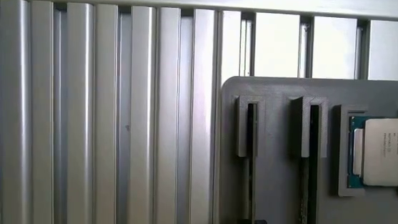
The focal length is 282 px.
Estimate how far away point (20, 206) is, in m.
0.179
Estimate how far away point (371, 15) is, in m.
0.191
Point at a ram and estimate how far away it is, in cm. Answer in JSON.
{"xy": [251, 172], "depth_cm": 17.3}
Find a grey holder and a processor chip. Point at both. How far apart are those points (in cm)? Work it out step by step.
Grey holder: pixel (282, 90), depth ≈ 18.1 cm
Processor chip: pixel (389, 151), depth ≈ 17.2 cm
Difference across the image ≈ 7.5 cm
Depth difference = 18.1 - 17.2 = 0.9 cm
Total distance = √(difference across the image² + depth difference²) = √(7.5² + 0.9²) = 7.6 cm
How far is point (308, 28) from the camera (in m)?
0.191
